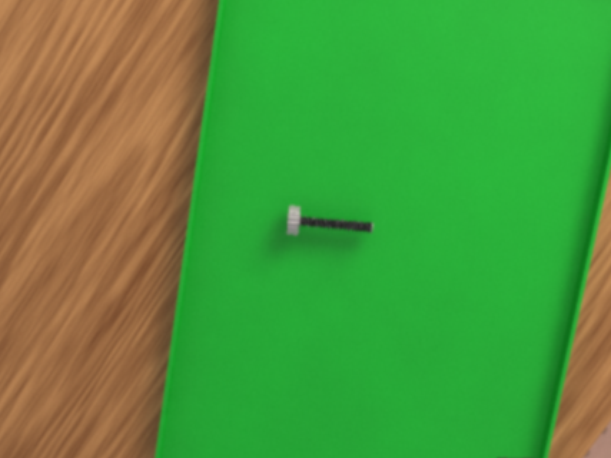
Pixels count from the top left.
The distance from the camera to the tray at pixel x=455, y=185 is 38.0 centimetres.
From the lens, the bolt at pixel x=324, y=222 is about 37.3 centimetres away.
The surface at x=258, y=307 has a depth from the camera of 38.7 centimetres.
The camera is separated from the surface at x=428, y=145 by 37.8 centimetres.
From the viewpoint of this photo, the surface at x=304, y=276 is 38.5 centimetres away.
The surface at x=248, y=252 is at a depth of 38.4 centimetres.
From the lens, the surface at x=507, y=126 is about 37.6 centimetres away.
